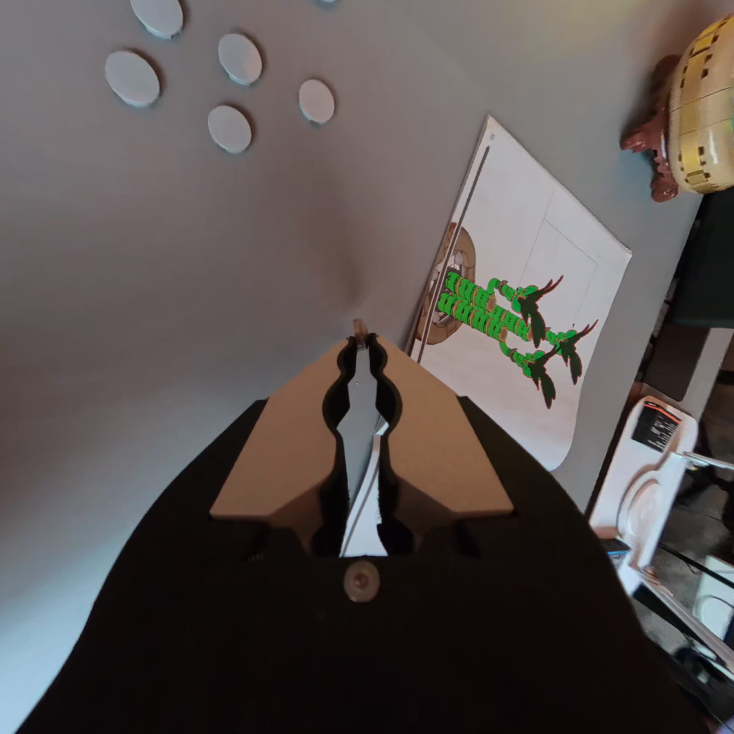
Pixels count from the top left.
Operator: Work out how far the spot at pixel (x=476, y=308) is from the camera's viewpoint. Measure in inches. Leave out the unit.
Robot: 7.7
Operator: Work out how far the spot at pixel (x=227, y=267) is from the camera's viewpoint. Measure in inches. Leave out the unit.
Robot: 5.3
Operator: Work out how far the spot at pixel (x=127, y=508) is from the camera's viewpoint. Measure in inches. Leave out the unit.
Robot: 5.3
